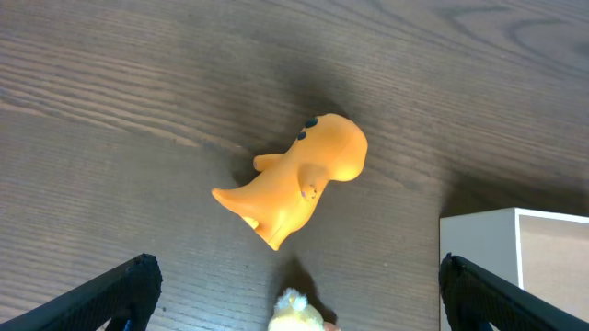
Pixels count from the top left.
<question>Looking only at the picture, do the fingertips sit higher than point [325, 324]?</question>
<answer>Yes</answer>
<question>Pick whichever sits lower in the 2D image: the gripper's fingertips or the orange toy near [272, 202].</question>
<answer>The gripper's fingertips</answer>
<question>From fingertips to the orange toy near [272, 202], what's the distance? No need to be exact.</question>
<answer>Roughly 150 millimeters</answer>
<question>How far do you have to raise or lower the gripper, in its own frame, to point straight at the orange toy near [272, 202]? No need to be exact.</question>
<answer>Down by 62 millimeters</answer>
